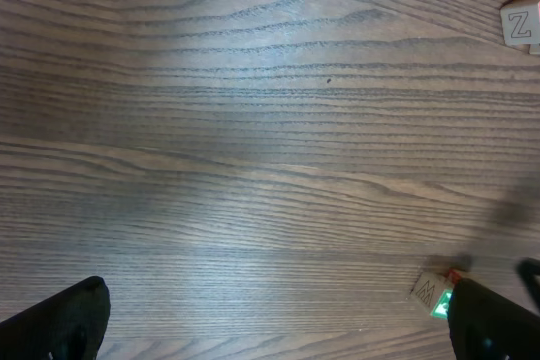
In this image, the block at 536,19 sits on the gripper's right.
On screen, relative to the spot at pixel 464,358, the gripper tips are higher.
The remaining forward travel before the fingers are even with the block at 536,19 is 18.5 centimetres.
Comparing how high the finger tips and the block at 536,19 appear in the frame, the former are lower.
